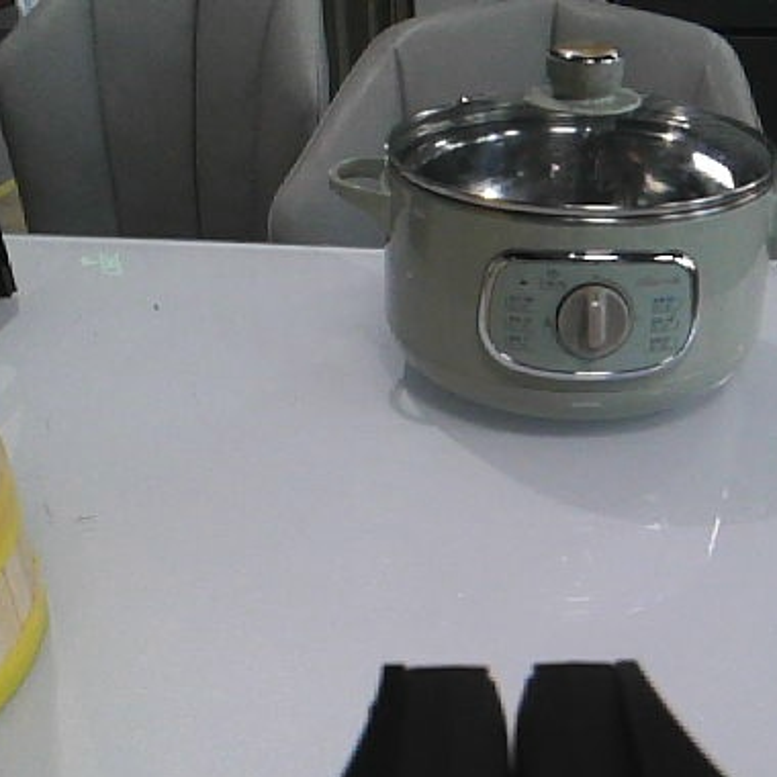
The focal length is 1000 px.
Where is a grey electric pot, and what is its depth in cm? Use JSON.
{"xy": [581, 225], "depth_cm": 53.0}
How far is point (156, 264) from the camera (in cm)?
81.5
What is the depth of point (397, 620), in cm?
47.1
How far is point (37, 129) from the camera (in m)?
1.381
